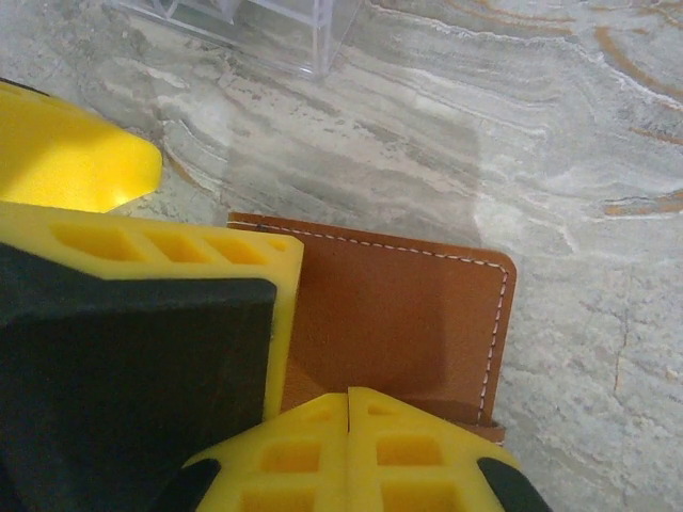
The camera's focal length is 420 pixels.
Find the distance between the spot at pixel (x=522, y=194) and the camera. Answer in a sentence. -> The camera sees the spot at pixel (x=522, y=194) at a depth of 11.2 centimetres.
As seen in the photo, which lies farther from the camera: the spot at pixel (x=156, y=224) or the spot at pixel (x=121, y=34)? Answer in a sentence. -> Measured from the camera, the farther of the spot at pixel (x=156, y=224) and the spot at pixel (x=121, y=34) is the spot at pixel (x=121, y=34).
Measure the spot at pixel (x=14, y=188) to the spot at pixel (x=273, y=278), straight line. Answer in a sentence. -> The spot at pixel (x=14, y=188) and the spot at pixel (x=273, y=278) are 9.4 centimetres apart.
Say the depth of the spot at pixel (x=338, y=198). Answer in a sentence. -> The camera depth at the spot at pixel (x=338, y=198) is 12.4 centimetres.
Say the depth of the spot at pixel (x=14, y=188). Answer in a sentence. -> The camera sees the spot at pixel (x=14, y=188) at a depth of 11.3 centimetres.
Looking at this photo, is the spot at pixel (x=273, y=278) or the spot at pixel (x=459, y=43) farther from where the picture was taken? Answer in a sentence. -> Between the spot at pixel (x=273, y=278) and the spot at pixel (x=459, y=43), the greater distance from the camera belongs to the spot at pixel (x=459, y=43).
